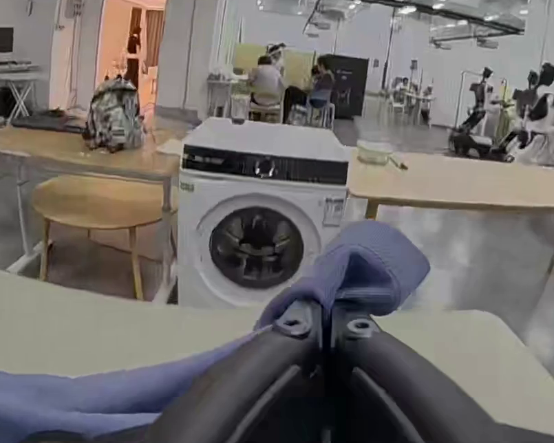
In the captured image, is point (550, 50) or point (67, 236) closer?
point (67, 236)

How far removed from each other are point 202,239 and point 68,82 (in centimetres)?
558.8

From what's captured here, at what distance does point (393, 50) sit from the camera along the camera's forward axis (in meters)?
7.074

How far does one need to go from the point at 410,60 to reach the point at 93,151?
23.609 ft

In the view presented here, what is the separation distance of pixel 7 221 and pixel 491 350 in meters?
2.665

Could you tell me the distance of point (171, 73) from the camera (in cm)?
573.0

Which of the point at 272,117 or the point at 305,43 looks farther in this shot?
the point at 305,43

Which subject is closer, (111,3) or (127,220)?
(127,220)

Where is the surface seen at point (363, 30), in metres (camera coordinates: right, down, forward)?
(1.726, -3.826, 7.087)

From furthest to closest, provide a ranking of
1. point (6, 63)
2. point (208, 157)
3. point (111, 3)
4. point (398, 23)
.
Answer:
1. point (398, 23)
2. point (111, 3)
3. point (6, 63)
4. point (208, 157)

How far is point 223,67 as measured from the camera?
6531mm

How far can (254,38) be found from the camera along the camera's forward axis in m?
7.448

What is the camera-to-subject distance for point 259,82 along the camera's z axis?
5445mm

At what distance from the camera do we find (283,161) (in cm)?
128.7

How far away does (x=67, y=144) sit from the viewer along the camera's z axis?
1.468 m

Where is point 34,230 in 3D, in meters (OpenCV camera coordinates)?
(-1.492, 0.124, 2.163)

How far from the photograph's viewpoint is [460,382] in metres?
0.734

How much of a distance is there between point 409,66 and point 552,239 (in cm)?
541.3

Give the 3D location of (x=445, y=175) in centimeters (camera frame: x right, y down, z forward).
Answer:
(76.6, -19.2, 166.4)

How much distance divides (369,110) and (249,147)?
6.625 metres

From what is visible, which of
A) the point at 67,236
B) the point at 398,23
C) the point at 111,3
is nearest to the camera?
the point at 67,236

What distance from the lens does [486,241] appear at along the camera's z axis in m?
2.899

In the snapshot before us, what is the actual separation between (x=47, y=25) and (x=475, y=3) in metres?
8.036
